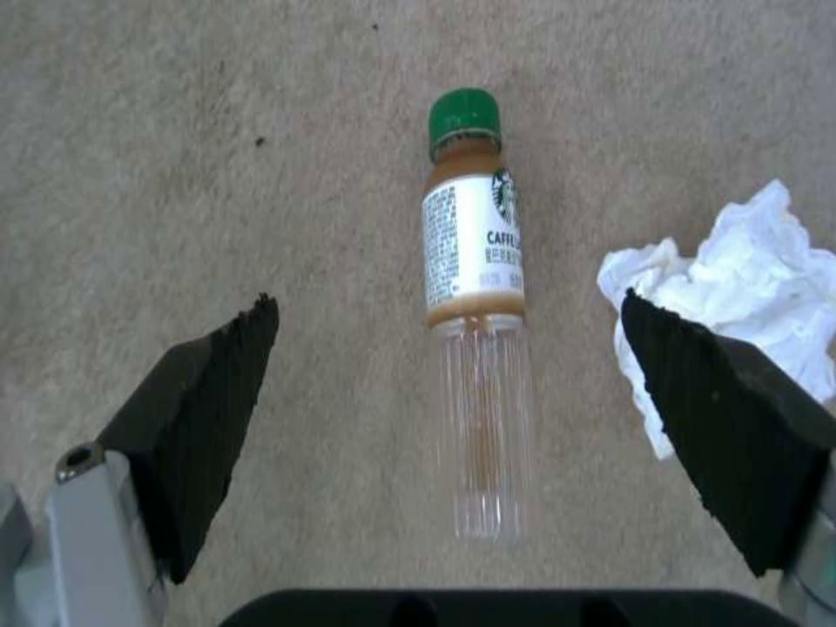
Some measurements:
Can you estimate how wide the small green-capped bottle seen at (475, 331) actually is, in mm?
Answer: 48 millimeters
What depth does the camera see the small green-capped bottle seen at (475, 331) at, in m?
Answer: 0.207 meters
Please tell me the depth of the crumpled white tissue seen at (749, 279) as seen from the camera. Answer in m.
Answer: 0.205 meters
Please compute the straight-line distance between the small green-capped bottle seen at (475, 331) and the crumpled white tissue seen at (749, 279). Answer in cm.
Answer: 13.4 centimeters
